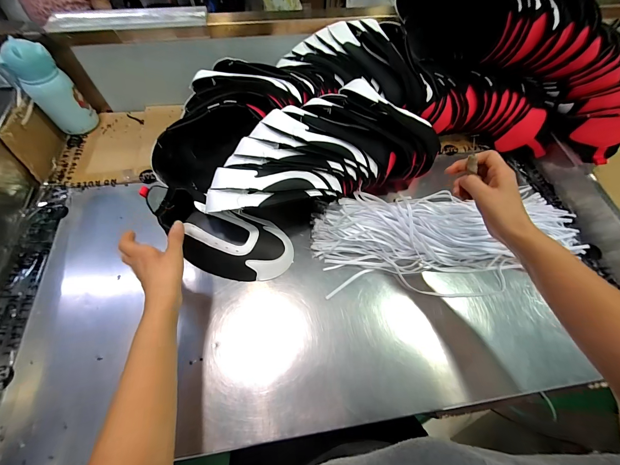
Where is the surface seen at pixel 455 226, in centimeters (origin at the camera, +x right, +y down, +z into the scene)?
(27.4, -1.2, 50.3)

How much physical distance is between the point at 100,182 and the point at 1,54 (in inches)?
10.17

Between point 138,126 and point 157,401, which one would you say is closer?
point 157,401

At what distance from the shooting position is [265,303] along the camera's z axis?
18.59 inches

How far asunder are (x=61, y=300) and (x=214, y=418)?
335 millimetres

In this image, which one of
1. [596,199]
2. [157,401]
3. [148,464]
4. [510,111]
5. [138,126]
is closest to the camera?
[148,464]

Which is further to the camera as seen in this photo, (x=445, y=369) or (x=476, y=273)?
(x=476, y=273)

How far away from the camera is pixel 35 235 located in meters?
0.512

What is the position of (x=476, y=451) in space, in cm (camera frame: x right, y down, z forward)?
(15.4, 20.2, 24.6)

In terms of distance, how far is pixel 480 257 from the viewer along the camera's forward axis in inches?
20.00

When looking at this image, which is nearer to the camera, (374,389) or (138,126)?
(374,389)

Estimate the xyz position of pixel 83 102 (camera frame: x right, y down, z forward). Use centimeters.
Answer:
(-50.5, -28.9, 59.4)

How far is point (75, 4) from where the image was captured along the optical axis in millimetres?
1212

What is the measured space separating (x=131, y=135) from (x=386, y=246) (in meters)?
0.641

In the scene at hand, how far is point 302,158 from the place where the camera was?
0.447 m

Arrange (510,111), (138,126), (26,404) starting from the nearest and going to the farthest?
(26,404), (510,111), (138,126)

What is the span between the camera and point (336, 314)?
0.463 meters

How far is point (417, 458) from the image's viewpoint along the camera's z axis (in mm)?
244

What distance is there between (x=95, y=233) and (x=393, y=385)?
604 mm

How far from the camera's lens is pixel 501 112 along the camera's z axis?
0.586 meters

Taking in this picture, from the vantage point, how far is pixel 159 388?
310mm

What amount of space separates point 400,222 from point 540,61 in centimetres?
42.9

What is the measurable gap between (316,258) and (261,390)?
0.232m
